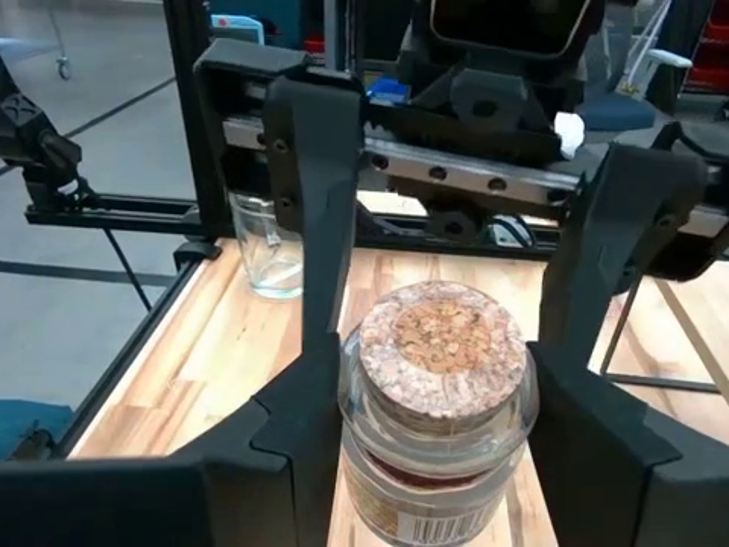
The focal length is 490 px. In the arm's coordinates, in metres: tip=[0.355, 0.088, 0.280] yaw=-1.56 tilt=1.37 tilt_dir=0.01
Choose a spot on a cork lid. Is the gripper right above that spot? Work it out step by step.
Cork lid: pixel (442, 353)
Going straight down, the gripper lands at: (435, 361)
Error right in the picture: about -0.001 m
Error up in the picture: about -0.016 m
Picture right, in the arm's axes = (cos(yaw), sin(yaw)) = (cos(-1.56), sin(-1.56)) = (0.011, -1.000)
Picture up, in the arm's axes = (-sin(yaw), cos(yaw)) = (1.000, 0.011)
Move = error right * picture right + error up * picture up = -0.001 * (0.011, -1.000) + (-0.016) * (1.000, 0.011) = (-0.016, 0.001) m
Goal = tip + move = (0.355, 0.088) + (-0.016, 0.001) = (0.339, 0.089) m
Distance to move = sqrt((-0.016)^2 + 0.001^2) = 0.016 m
Lined up (within 0.02 m)? 0.016 < 0.02, so yes
